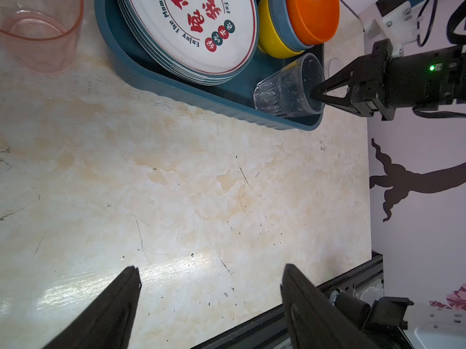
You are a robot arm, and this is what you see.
Compared with the pinkish translucent plastic cup at pixel (35, 28), the jaws are further to the right in the image.
Of the yellow bowl at pixel (272, 46) and the dark teal shallow plastic bin at pixel (142, 68), the object farther from the gripper's fingertips is the yellow bowl.
Camera depth of the pinkish translucent plastic cup at pixel (35, 28) relative to the yellow bowl at pixel (272, 46): closer.
